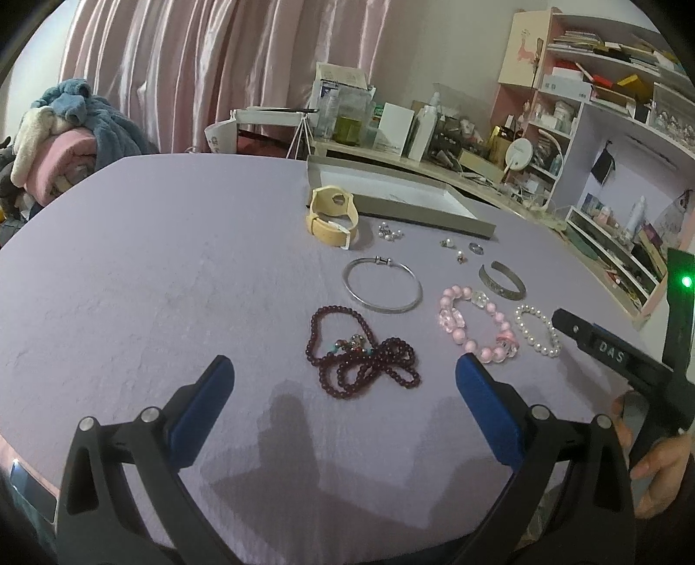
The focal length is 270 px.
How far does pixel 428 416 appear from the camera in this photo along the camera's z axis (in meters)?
0.139

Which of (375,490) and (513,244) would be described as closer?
(375,490)

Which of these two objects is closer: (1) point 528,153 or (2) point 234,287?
(2) point 234,287

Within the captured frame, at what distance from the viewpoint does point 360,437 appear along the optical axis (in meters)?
0.123

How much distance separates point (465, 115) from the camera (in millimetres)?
1039

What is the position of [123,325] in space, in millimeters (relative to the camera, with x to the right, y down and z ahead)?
(-152, 28, 133)

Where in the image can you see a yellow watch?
(332, 222)

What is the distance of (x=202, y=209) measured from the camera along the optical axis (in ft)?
0.892

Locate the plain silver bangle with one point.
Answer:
(382, 285)

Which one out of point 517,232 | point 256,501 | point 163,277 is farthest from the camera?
point 517,232

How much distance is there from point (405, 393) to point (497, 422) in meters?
0.082

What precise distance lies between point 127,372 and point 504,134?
151.8 cm

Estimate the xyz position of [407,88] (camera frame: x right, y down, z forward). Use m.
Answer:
(0.284, -0.915, 0.979)

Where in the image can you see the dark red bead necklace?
(365, 352)

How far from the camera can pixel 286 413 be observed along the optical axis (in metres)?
0.125

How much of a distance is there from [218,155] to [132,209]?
26.8cm

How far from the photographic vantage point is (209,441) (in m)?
0.101

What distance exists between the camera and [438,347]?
0.610 ft

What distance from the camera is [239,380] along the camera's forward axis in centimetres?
13.4

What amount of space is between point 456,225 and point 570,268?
344 mm
